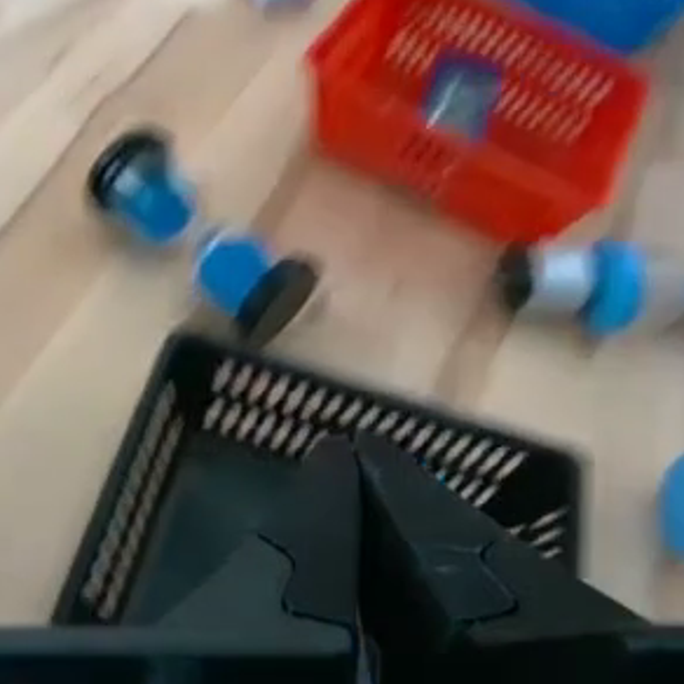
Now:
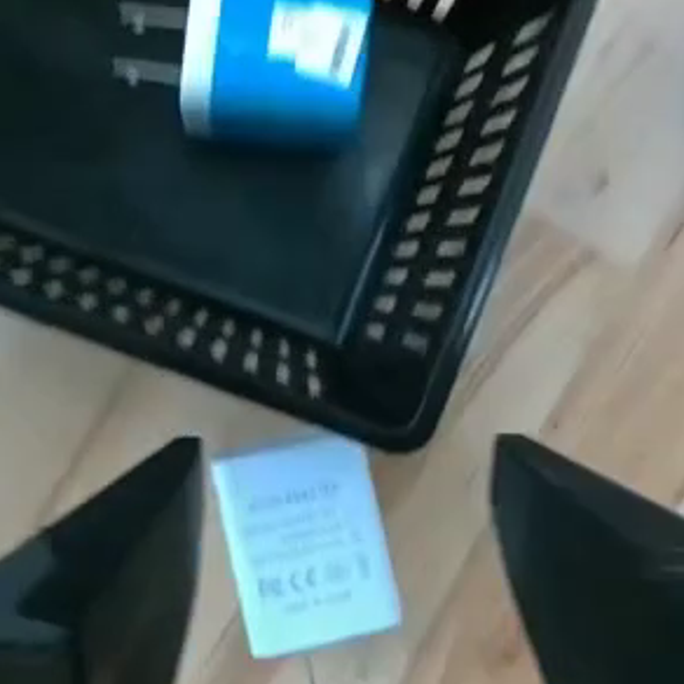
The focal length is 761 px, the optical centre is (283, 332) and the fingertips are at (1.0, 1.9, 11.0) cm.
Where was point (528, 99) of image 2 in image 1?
[569, 558]
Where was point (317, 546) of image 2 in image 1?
out of view
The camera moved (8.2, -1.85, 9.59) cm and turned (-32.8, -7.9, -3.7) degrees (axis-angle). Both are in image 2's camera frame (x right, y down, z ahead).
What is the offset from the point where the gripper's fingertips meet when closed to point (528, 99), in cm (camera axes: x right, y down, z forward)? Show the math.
In image 1: (569, 558)
Lens distortion: small
Without the rotation = (569, 558) rotated by (32.8, 7.9, 3.7) degrees = (693, 133)
Parallax in x = 693 - 528 = 165 px
Pixels from centre = 693 - 283 = 410 px
Depth = (focal length · move right - pixels from centre · move ahead) / parallax = (761 · 8.2 - 410 · 9.59) / 165 = (6240.2 - 3931.9) / 165 = 2308.3 / 165 = 14.0 cm
Right of the camera = (x - centre x) · depth / focal length = (528 - 283) · 14.0 / 761 = 4.5 cm
Down from the camera = (y - centre y) · depth / focal length = (99 - 332) · 14.0 / 761 = -4.3 cm
From the fingertips = (right, down, depth) - fingertips = (4.5, -4.3, 14.0) - (1.0, 1.9, 11.0) = (3.5, -6.2, 3.0) cm
If I closed now, would that point be between the fingertips? no
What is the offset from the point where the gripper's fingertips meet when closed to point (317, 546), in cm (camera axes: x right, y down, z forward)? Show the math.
In image 1: out of view, so can't triangulate
Estimated depth ≈ 17.1 cm
Right of the camera = (x - centre x) · depth / focal length = (317 - 283) · 17.1 / 761 = 0.8 cm
Down from the camera = (y - centre y) · depth / focal length = (546 - 332) · 17.1 / 761 = 4.8 cm
From the fingertips = (right, down, depth) - fingertips = (0.8, 4.8, 17.1) - (1.0, 1.9, 11.0) = (-0.2, 2.9, 6.1) cm
If I closed now, would that point be between the fingertips? no
